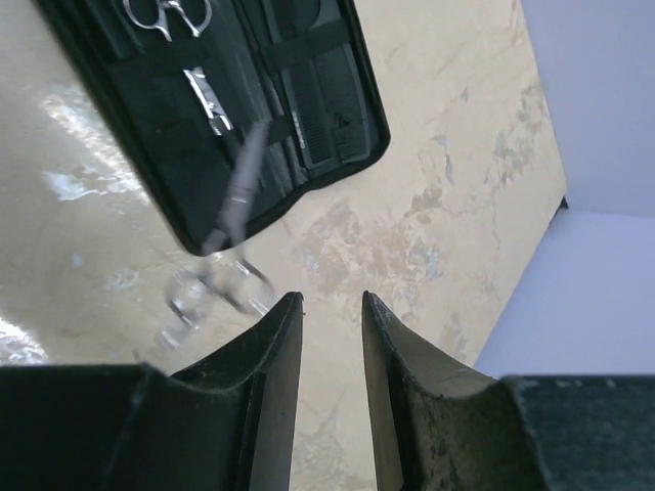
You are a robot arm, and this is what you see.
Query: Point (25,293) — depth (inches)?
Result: Looks like 9.6 in.
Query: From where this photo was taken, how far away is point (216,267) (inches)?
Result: It's roughly 12.7 in from the lens.
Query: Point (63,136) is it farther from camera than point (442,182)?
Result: no
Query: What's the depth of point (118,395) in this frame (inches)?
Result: The camera is 1.3 in from point (118,395).
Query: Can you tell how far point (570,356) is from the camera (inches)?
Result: The camera is 23.9 in from point (570,356).
